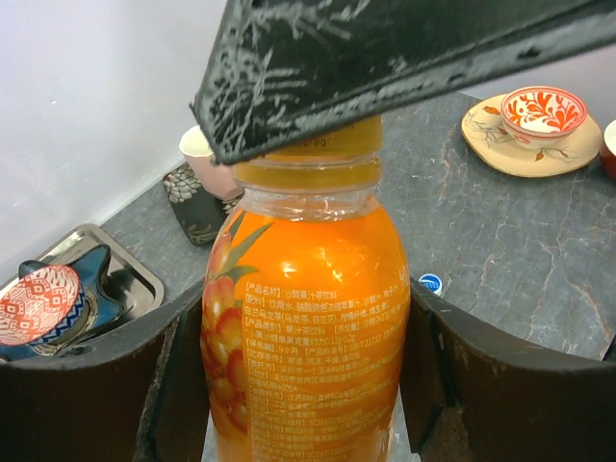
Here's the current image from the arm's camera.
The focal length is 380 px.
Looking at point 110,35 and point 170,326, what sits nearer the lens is point 170,326.
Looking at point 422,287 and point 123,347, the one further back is point 422,287.
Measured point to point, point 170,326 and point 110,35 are 63.4 centimetres apart.
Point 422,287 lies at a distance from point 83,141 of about 65.3 centimetres.
